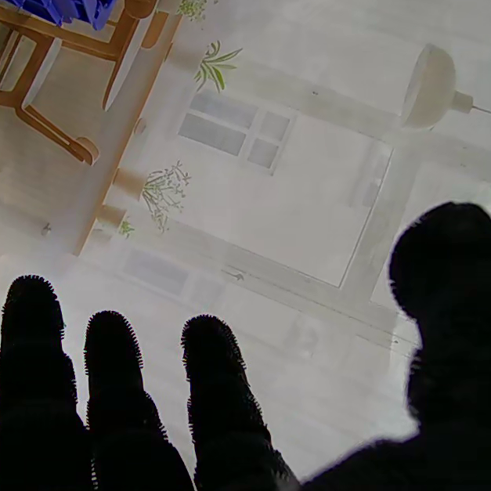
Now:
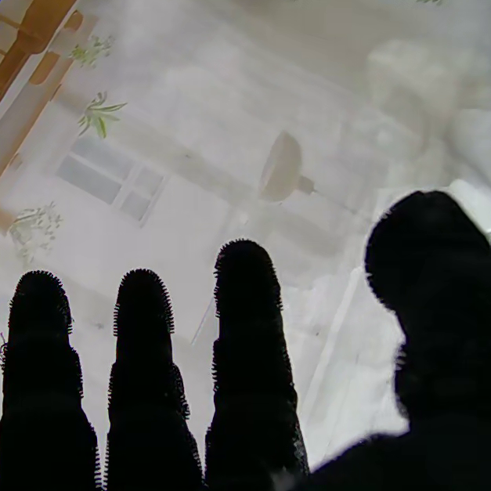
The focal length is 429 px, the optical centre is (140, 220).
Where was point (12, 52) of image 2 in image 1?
[122, 20]
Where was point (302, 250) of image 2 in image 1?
[463, 179]
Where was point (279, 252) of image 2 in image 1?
[434, 183]
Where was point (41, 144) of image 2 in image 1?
[162, 106]
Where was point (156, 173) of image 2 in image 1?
[281, 117]
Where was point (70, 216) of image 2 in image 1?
[198, 173]
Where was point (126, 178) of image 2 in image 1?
[250, 126]
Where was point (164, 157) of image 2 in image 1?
[288, 98]
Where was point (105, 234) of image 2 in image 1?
[235, 186]
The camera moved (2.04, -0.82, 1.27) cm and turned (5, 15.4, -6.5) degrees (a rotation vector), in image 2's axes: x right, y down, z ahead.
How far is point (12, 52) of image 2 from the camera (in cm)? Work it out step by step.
Match in image 1: (122, 20)
Lens distortion: small
Without the rotation = (122, 20) rotated by (-5, -15.4, 6.5) degrees = (27, 50)
Shift in x = 27 - 12 = 15 px
Pixels from centre = 27 - 140 = -113 px
Depth = (focal length * move right - pixels from centre * move ahead) / shift = (429 * 2.04 - (-113) * 1.27) / 15 = (875.16 - (-143.51)) / 15 = 1018.67 / 15 = 67.9 cm
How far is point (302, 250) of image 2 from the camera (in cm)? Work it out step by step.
Match in image 1: (463, 179)
Lens distortion: small
Without the rotation = (463, 179) rotated by (-5, -15.4, 6.5) degrees = (310, 245)
Shift in x = 310 - 302 = 8 px, too small to triangulate
Estimated depth: about 69.0 cm
